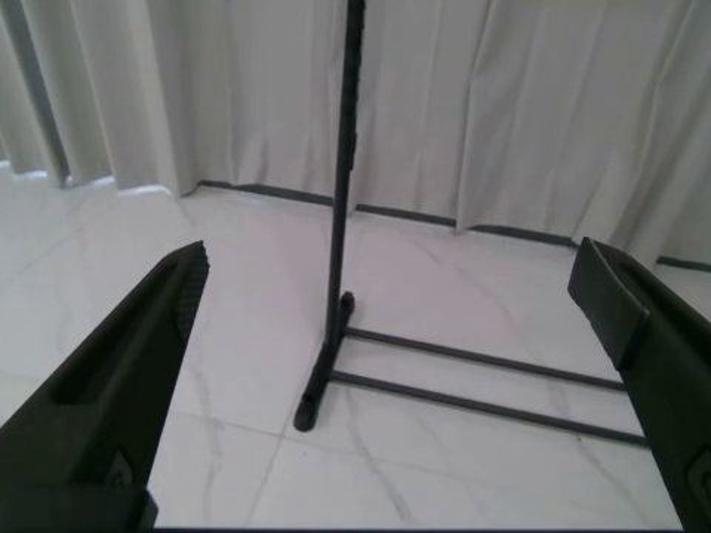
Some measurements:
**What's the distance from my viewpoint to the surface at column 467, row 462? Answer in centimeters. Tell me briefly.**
The camera is 88 centimeters from the surface at column 467, row 462.

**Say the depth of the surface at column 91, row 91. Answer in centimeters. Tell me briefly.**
Approximately 145 centimeters.

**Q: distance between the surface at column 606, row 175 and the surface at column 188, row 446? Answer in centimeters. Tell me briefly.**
About 133 centimeters apart.

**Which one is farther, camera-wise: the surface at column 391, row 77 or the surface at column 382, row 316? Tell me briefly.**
The surface at column 391, row 77.

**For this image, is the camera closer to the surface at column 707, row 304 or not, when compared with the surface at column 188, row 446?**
no

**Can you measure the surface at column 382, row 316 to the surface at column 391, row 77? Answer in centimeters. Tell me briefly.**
About 72 centimeters, straight-line.

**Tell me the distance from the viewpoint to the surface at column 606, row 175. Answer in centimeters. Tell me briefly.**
About 143 centimeters from the camera.

